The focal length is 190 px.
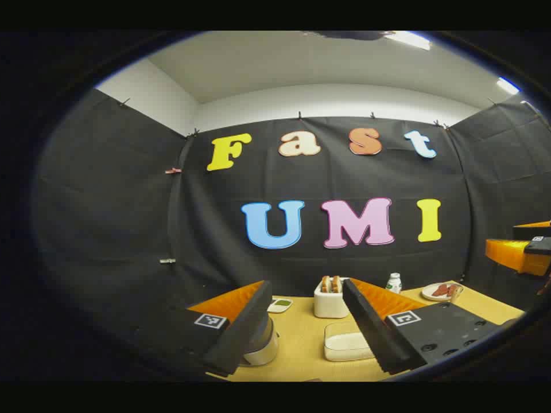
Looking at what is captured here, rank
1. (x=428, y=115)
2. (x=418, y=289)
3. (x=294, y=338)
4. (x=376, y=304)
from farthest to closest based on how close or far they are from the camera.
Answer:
1. (x=428, y=115)
2. (x=418, y=289)
3. (x=294, y=338)
4. (x=376, y=304)

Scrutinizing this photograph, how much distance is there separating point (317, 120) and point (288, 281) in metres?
1.014

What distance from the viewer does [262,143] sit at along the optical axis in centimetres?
96.8

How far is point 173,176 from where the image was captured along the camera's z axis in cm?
106.4

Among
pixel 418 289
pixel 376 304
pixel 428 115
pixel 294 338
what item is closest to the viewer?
pixel 376 304

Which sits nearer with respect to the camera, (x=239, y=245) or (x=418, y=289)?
(x=418, y=289)

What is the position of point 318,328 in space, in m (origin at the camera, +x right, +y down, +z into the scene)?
(0.120, 0.447, 0.451)

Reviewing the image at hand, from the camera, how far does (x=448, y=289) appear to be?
384mm

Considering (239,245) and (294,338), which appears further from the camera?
(239,245)

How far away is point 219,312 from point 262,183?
2.931 feet

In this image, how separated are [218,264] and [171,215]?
0.458m

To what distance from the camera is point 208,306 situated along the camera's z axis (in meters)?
0.088

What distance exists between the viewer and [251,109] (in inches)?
44.57

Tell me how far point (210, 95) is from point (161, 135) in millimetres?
606

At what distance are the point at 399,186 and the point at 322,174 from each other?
1.331 feet

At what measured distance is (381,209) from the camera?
78.0cm

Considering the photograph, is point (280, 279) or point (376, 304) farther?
point (280, 279)

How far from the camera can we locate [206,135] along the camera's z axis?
105.8 centimetres

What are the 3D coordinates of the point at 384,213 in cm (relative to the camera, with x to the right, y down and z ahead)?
(52.3, 3.8, 77.3)

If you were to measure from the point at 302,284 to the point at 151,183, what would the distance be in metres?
1.094

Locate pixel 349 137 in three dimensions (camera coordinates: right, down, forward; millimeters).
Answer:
(388, -428, 867)

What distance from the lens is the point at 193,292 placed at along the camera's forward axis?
988 mm

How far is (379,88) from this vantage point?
92.9 centimetres
